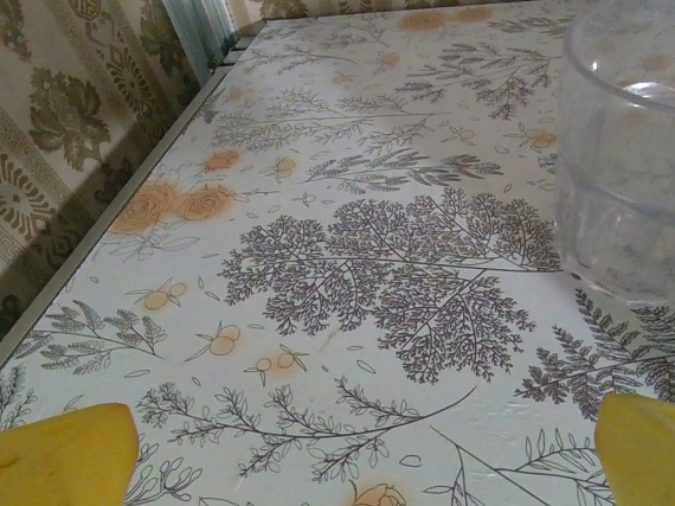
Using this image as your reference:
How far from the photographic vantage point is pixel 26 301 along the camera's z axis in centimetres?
31.0

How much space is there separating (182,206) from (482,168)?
0.168 metres

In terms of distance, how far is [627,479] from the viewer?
82 millimetres

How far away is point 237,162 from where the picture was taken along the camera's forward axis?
28.7 cm

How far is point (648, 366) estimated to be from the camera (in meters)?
0.156

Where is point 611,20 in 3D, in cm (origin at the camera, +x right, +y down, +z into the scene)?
(9.3, -7.9, 15.2)

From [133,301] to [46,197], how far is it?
152 mm

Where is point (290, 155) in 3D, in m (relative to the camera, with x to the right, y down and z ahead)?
(-0.028, -0.059, 0.282)

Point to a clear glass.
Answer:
(649, 148)

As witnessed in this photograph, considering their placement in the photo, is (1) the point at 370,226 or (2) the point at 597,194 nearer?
(2) the point at 597,194

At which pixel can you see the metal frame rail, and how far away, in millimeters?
[198,18], 442 millimeters

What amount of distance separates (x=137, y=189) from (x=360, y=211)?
0.499 ft

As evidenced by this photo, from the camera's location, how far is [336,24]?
1.317 ft

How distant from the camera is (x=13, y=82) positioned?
0.295 m

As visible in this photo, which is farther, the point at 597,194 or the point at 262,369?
the point at 262,369

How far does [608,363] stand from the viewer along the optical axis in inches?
6.28

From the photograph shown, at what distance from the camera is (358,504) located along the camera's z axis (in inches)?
5.76

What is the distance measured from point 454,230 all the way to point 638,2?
0.109m

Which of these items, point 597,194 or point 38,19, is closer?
point 597,194
